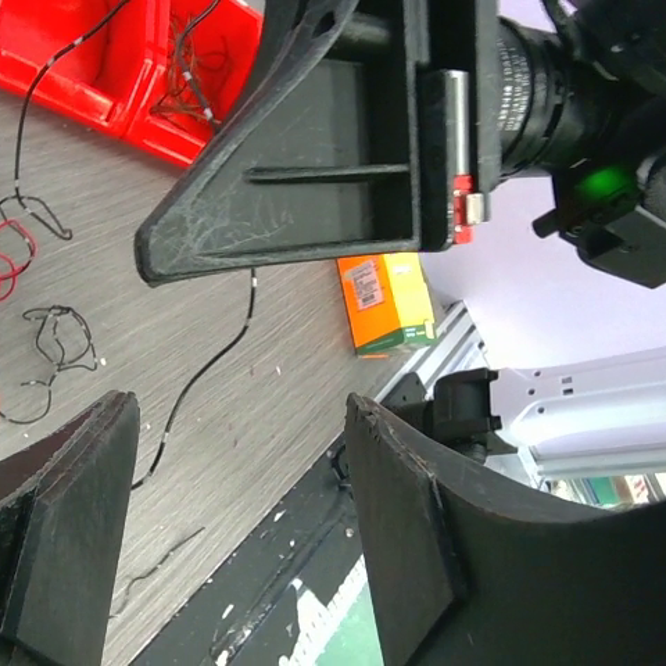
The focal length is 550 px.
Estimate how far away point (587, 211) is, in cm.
22.5
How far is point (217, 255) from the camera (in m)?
0.140
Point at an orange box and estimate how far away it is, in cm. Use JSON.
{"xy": [385, 285], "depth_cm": 60.1}
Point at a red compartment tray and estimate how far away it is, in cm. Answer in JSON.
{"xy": [110, 86], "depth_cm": 46.9}
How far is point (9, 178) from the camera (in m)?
0.411
